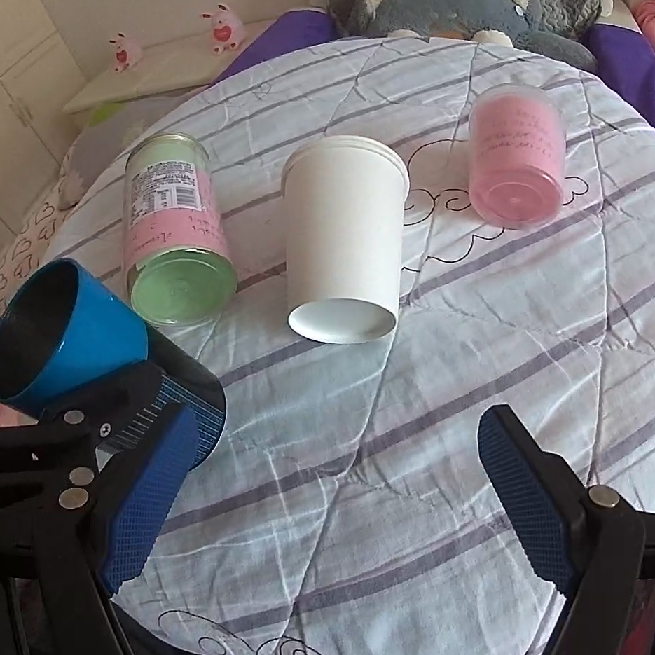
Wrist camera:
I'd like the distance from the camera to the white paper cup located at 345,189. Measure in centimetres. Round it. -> 21 cm
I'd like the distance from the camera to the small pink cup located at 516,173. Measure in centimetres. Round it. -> 21 cm
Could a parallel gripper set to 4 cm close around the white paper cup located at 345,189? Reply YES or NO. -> NO
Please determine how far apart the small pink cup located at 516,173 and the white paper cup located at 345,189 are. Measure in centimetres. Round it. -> 9 cm
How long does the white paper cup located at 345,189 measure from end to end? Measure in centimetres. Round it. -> 11 cm
